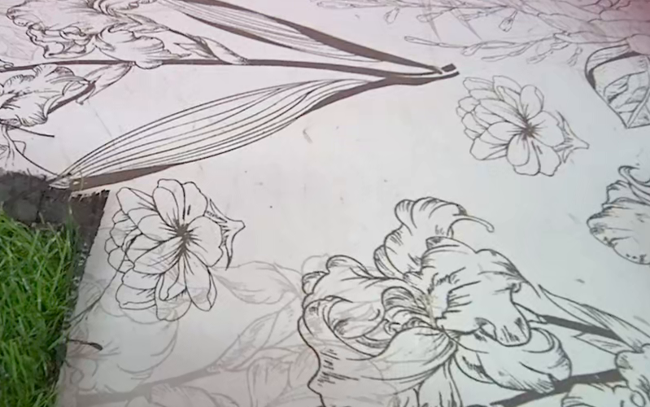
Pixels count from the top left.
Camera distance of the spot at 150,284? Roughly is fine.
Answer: Roughly 202 millimeters from the viewpoint.
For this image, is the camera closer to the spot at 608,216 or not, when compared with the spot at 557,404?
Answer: No
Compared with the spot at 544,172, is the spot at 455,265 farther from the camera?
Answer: No
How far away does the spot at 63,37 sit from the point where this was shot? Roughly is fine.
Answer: Maybe 283 millimeters.
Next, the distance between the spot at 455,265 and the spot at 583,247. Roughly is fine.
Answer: I'd say 54 millimeters.
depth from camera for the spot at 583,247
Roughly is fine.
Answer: Close to 255 millimeters.
